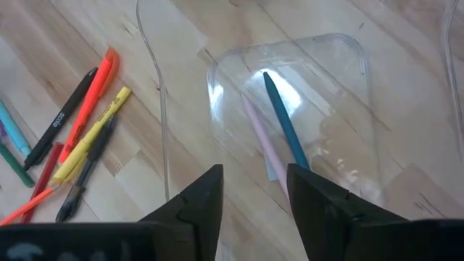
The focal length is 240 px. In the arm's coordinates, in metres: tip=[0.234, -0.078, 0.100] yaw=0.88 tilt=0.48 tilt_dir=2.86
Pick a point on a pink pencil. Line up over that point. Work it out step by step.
Pink pencil: pixel (270, 151)
Going straight down, the gripper lands at: (268, 160)
Error right in the image: about 0.001 m
Error up in the image: about 0.008 m
Image right, in the arm's axes = (cos(yaw), sin(yaw)) = (cos(0.88), sin(0.88)) = (0.637, 0.771)
Image up, in the arm's axes = (-sin(yaw), cos(yaw)) = (-0.771, 0.637)
Move = error right * image right + error up * image up = 0.001 * (0.637, 0.771) + 0.008 * (-0.771, 0.637) = (-0.006, 0.006) m
New position = tip + move = (0.234, -0.078) + (-0.006, 0.006) = (0.228, -0.072) m
Length of the move = sqrt((-0.006)^2 + 0.006^2) = 0.008 m
Lined up to begin with (within 0.02 m)? 0.008 < 0.02, so yes
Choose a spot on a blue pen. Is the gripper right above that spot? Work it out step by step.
Blue pen: pixel (11, 129)
Going straight down, the gripper lands at: (268, 160)
Error right in the image: about -0.297 m
Error up in the image: about 0.033 m
Image right, in the arm's axes = (cos(yaw), sin(yaw)) = (cos(0.88), sin(0.88)) = (0.637, 0.771)
Image up, in the arm's axes = (-sin(yaw), cos(yaw)) = (-0.771, 0.637)
Move = error right * image right + error up * image up = -0.297 * (0.637, 0.771) + 0.033 * (-0.771, 0.637) = (-0.215, -0.208) m
New position = tip + move = (0.234, -0.078) + (-0.215, -0.208) = (0.019, -0.286) m
Length of the move = sqrt((-0.215)^2 + (-0.208)^2) = 0.299 m
Lined up (within 0.02 m)? 0.299 >= 0.02, so no
